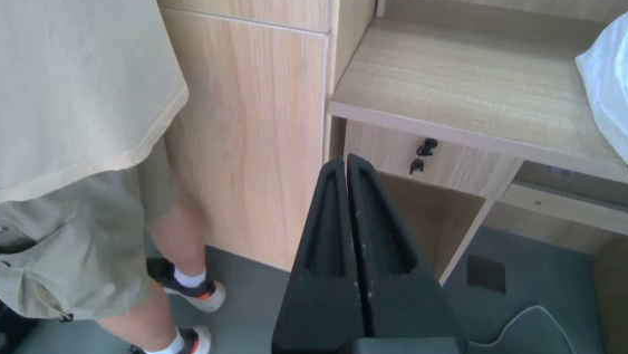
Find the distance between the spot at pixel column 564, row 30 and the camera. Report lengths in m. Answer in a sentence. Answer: From where the picture was taken, the spot at pixel column 564, row 30 is about 0.784 meters away.
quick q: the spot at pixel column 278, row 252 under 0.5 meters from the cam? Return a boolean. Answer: False
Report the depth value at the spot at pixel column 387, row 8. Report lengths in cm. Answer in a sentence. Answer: From the viewpoint of this photo, the spot at pixel column 387, row 8 is 82.7 centimeters away.
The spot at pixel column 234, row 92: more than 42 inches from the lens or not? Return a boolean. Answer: False
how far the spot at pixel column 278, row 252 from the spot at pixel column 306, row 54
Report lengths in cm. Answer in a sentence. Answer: Between the spot at pixel column 278, row 252 and the spot at pixel column 306, row 54, the distance is 60.6 centimeters.
